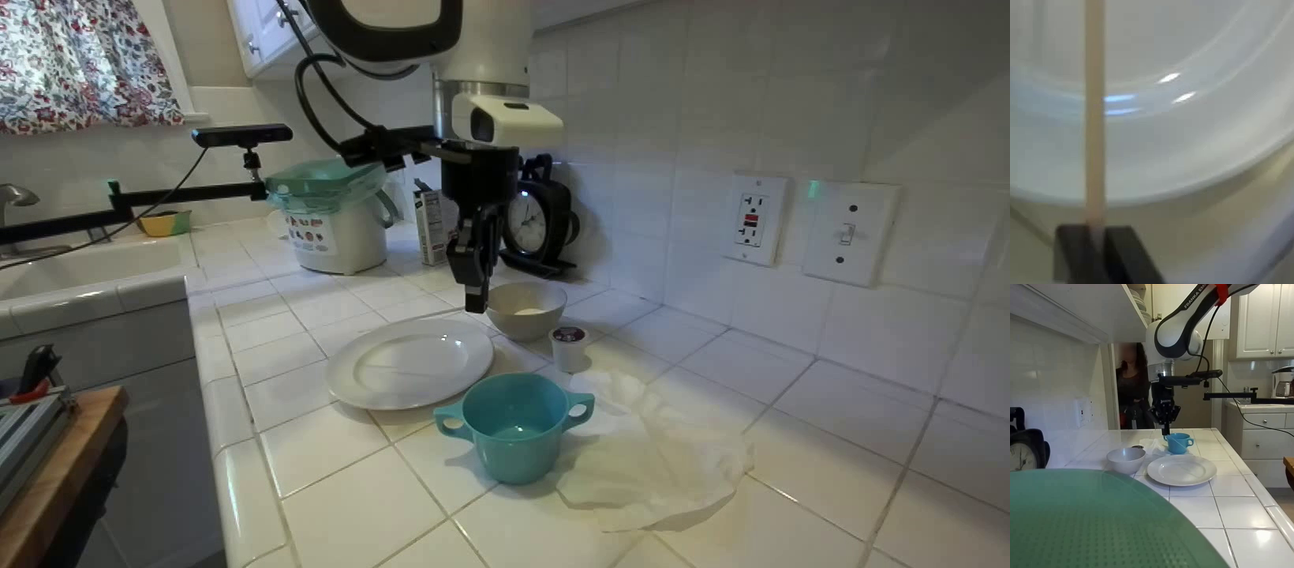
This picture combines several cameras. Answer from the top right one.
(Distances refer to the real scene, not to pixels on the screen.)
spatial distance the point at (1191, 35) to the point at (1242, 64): 2.1 centimetres
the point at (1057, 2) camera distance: 25.4 centimetres
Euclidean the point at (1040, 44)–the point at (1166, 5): 4.7 centimetres
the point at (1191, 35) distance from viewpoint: 26.8 centimetres
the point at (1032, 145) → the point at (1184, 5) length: 7.4 centimetres
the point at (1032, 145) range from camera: 25.0 centimetres
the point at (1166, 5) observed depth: 26.4 centimetres
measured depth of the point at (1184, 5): 26.6 centimetres
